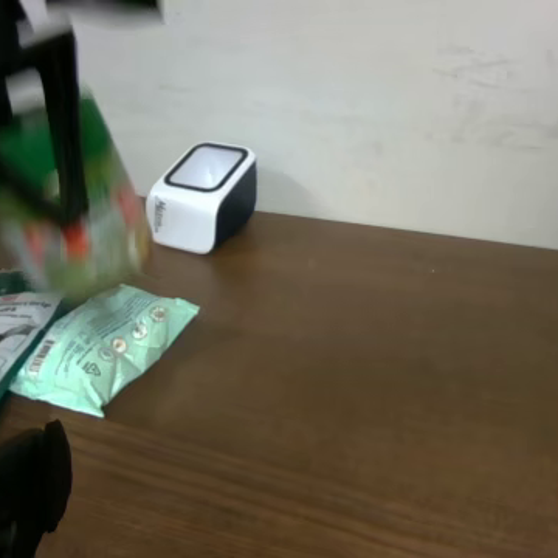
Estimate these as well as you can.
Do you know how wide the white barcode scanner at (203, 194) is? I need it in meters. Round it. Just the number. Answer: 0.14
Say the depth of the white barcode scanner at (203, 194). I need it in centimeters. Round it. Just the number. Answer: 53
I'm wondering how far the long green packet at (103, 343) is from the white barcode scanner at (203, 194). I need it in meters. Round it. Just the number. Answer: 0.23
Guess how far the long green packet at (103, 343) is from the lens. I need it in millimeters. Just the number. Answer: 339
